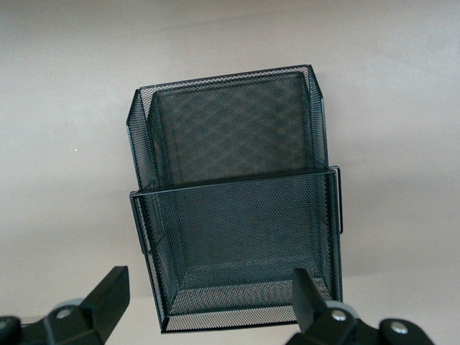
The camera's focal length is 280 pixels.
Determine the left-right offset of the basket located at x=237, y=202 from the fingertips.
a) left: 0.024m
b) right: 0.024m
b

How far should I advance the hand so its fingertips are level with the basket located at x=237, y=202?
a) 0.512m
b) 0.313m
b

